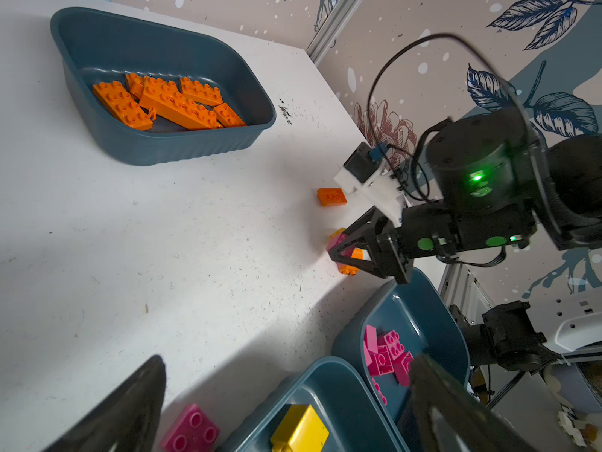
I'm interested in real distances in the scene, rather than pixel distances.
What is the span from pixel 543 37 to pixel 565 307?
0.49 metres

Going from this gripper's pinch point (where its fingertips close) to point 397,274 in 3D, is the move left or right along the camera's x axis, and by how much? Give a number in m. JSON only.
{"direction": "right", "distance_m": 0.115}

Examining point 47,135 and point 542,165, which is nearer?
point 542,165

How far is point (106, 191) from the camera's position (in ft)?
0.82

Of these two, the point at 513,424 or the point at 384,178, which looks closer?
the point at 384,178

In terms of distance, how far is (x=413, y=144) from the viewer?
726 millimetres

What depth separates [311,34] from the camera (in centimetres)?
74.1

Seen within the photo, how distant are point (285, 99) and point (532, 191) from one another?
0.47 metres

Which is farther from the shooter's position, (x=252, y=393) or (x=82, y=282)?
(x=252, y=393)

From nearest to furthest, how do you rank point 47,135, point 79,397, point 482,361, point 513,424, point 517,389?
point 79,397, point 47,135, point 482,361, point 513,424, point 517,389

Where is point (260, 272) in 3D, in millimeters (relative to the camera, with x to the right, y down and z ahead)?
(-52, 55, 324)

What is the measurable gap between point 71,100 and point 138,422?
0.33 m

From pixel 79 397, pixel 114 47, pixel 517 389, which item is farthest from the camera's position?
pixel 517 389

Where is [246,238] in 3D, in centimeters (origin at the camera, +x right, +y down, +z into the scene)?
(-7.3, 1.6, 33.2)

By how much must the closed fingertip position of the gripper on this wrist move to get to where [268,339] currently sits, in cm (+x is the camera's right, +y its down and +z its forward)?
(-3.2, 7.2, 19.7)

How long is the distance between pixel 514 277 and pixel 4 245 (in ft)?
3.12

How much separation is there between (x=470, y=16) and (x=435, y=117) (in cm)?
19.9

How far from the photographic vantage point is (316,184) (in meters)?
0.49

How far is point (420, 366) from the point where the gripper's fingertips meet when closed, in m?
0.05

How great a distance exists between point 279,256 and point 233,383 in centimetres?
15.3

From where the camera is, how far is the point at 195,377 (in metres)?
0.23

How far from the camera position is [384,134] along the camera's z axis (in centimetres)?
76.4

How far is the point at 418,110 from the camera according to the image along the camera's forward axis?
0.69 metres

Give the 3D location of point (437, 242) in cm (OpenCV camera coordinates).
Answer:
(14.3, 1.5, 27.7)

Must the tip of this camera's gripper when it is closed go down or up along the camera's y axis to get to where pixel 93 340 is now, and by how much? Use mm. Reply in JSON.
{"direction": "down", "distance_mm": 37}

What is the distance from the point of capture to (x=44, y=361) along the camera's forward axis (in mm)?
177

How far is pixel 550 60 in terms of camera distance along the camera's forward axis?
0.53 m
